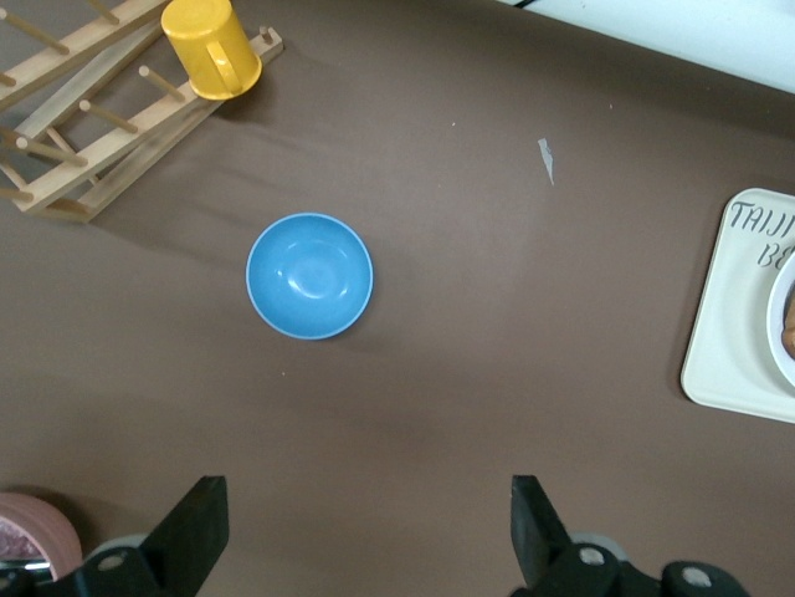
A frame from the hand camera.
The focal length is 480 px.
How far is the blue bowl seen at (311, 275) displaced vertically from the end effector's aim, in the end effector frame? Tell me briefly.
Roughly 61 mm up.
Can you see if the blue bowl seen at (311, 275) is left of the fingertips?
Yes
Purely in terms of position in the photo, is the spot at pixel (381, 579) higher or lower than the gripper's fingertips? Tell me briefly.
The spot at pixel (381, 579) is lower in the photo.
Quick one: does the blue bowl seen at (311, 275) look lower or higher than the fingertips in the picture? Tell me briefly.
In the picture, the blue bowl seen at (311, 275) appears higher than the fingertips.
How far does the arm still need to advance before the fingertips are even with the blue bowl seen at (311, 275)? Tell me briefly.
Around 389 mm to go.
